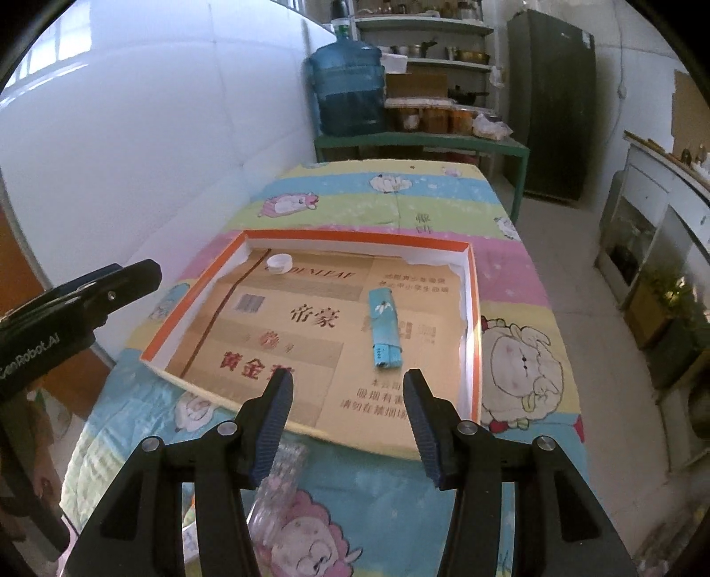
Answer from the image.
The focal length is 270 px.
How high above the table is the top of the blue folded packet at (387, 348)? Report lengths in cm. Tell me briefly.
Its top is 1.9 cm up.
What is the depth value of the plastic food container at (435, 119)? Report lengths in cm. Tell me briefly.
It's about 82.0 cm away.
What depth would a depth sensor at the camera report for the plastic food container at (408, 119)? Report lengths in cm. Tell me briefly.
Estimated at 83.5 cm.
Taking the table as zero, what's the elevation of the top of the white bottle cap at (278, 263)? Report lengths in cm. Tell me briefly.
Its top is 1.6 cm up.
